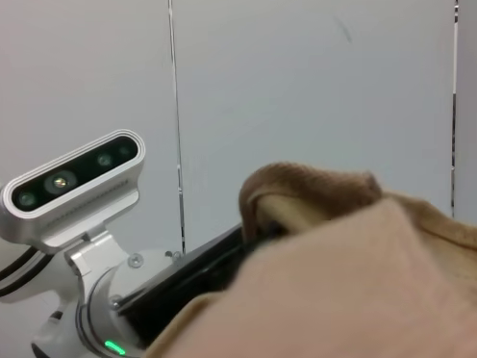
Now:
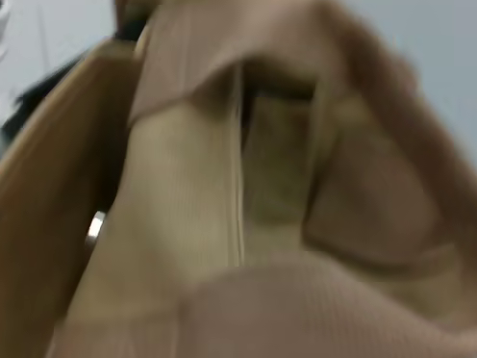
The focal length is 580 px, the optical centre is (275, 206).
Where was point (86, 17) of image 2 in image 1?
[223, 129]
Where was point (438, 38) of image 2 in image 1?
out of view
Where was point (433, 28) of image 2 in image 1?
out of view
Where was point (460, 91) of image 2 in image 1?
out of view
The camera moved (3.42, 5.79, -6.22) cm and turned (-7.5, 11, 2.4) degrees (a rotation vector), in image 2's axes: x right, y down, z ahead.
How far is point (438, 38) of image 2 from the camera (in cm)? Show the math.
In image 1: out of view, so can't triangulate
Estimated depth ≈ 71.0 cm
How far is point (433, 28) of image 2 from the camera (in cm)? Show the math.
In image 1: out of view, so can't triangulate
Estimated depth ≈ 71.4 cm
